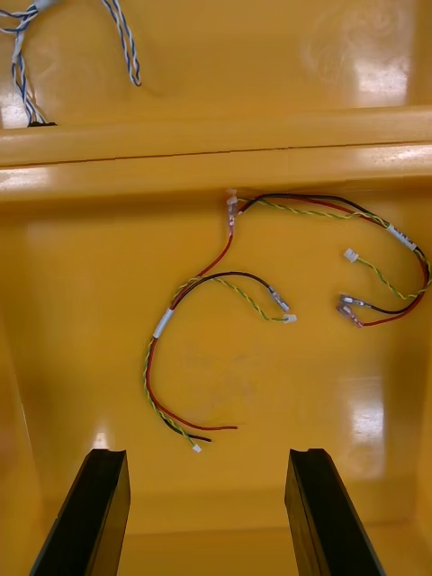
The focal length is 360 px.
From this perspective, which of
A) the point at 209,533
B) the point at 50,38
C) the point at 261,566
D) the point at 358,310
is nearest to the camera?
the point at 50,38

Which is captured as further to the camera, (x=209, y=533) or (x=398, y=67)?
(x=209, y=533)

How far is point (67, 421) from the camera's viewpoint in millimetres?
263

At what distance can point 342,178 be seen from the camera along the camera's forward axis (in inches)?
6.46

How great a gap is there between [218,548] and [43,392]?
0.607 ft

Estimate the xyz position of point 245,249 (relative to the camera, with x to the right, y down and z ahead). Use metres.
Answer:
(0.024, -0.025, 0.234)

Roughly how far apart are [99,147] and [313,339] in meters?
0.183

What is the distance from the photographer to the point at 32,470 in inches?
10.70

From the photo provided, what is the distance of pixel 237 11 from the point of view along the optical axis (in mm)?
200

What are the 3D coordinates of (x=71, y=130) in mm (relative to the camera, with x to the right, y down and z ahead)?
(-61, -70, 157)

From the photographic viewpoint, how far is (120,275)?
237 millimetres

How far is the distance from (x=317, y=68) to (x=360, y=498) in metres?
0.316

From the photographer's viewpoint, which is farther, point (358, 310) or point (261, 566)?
point (261, 566)

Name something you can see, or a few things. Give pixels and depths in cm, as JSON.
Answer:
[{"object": "yellow bin", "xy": [81, 298], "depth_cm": 24.0}]

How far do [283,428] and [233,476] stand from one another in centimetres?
5.6

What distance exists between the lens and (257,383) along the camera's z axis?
258mm

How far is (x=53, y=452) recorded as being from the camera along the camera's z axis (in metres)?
0.270

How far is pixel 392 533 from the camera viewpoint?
0.286 metres
